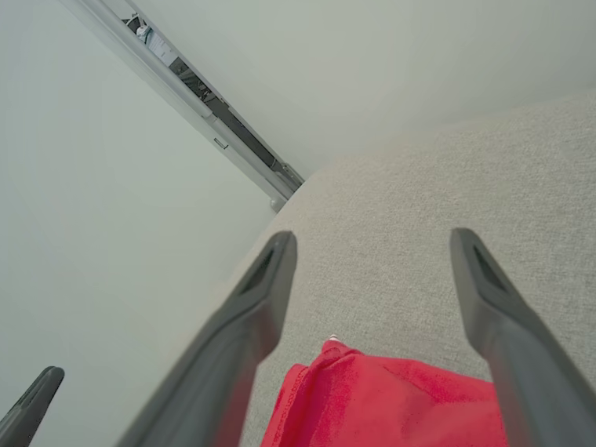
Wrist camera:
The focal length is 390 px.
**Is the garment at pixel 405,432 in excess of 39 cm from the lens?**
No

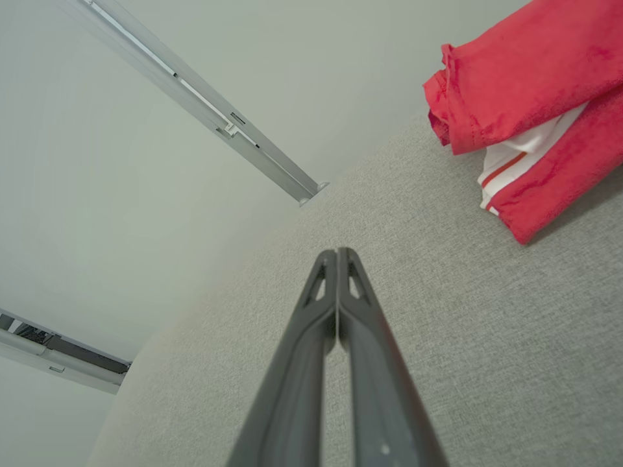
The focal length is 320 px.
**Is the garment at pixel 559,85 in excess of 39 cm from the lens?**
No

